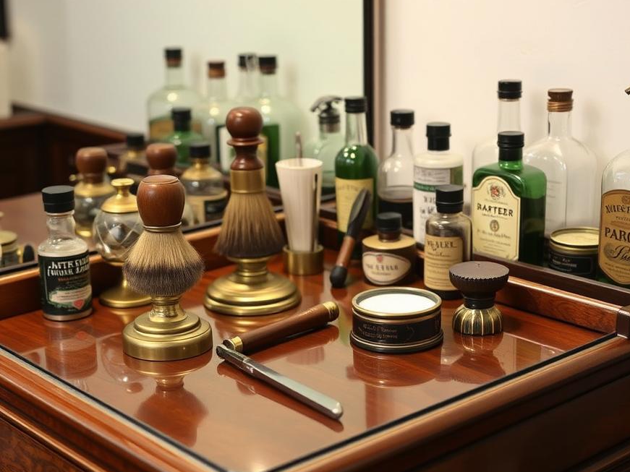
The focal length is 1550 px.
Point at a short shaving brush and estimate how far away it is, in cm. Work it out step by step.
Location: (249, 231)
Edges: (244, 107), (252, 314)
Size in pixels = √((252 - 244)² + (314 - 107)²) = 207 px
Real size ≈ 19.7 cm
Depth = focal length · real size / size in pixels = 1550 · 19.7 / 207 = 147.5 cm
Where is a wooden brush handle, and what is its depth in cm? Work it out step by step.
Location: (285, 327)
Edges: (227, 345), (337, 309)
Size in pixels = √((337 - 227)² + (345 - 309)²) = 116 px
Real size ≈ 10.4 cm
Depth = focal length · real size / size in pixels = 1550 · 10.4 / 116 = 139.0 cm
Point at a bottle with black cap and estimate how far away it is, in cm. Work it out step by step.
Location: (355, 165)
Edges: (358, 97), (358, 256)
Size in pixels = 256 - 97 = 159 px
Real size ≈ 16.5 cm
Depth = focal length · real size / size in pixels = 1550 · 16.5 / 159 = 160.8 cm
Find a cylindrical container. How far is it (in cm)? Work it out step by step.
Location: (396, 320)
Edges: (352, 321), (440, 319)
Size in pixels = √((440 - 352)² + (321 - 319)²) = 88 px
Real size ≈ 7.8 cm
Depth = focal length · real size / size in pixels = 1550 · 7.8 / 88 = 137.4 cm
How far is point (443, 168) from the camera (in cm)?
153.8
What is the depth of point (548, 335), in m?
1.39
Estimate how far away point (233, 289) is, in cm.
148.0
